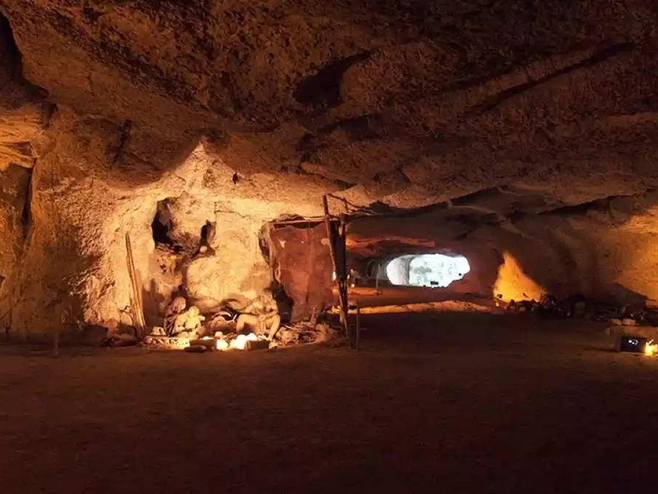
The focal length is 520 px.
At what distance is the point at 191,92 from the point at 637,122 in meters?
4.66

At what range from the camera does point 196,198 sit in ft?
29.0

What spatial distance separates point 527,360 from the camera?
22.5ft

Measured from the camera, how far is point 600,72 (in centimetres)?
461

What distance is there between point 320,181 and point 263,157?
1.16 metres

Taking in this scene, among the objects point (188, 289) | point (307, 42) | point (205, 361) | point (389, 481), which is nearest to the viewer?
point (389, 481)

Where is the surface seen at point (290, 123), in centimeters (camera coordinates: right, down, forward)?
(-43, -141, 595)

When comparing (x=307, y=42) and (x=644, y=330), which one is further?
(x=644, y=330)

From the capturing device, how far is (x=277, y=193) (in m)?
8.43

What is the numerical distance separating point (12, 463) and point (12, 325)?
5300 millimetres

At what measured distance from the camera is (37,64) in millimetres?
5127

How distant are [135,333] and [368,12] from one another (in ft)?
19.6

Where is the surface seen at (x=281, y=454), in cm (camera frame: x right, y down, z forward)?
(-30, 132, 333)

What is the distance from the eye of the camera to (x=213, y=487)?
9.25 feet

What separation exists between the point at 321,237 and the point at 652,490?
311 inches

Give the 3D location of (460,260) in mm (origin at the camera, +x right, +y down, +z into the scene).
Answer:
(7725, 791, 30446)

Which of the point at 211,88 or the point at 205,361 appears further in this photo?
the point at 205,361

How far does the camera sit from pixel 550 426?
13.0 ft

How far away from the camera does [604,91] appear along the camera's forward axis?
489 cm

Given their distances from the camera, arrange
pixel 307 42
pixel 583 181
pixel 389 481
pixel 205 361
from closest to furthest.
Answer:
pixel 389 481 → pixel 307 42 → pixel 205 361 → pixel 583 181

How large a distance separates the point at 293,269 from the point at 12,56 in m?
6.21

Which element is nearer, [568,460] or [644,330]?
[568,460]

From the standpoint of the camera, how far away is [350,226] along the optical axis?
15.6 meters
